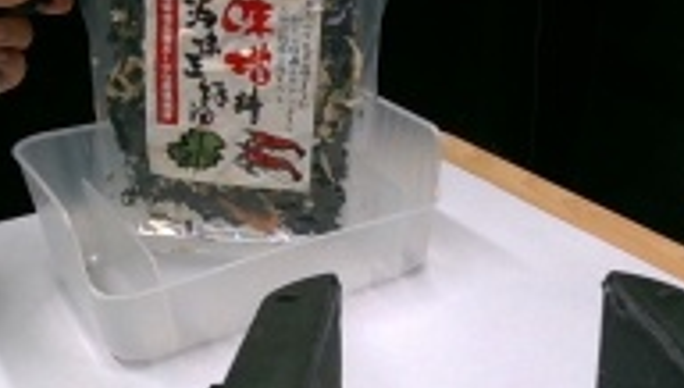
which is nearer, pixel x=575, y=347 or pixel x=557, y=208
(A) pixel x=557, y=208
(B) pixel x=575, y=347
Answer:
(B) pixel x=575, y=347
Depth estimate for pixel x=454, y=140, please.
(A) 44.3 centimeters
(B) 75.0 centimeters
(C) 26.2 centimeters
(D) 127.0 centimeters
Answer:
(B) 75.0 centimeters
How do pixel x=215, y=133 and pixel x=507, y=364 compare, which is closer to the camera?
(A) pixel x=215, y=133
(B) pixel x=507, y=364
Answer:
(B) pixel x=507, y=364
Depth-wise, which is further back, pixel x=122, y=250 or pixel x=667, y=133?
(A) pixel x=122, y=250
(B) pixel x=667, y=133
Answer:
(B) pixel x=667, y=133
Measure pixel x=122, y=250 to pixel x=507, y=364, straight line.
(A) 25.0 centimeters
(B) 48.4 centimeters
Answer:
(A) 25.0 centimeters
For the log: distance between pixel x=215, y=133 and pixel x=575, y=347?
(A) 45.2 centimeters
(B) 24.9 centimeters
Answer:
(B) 24.9 centimeters
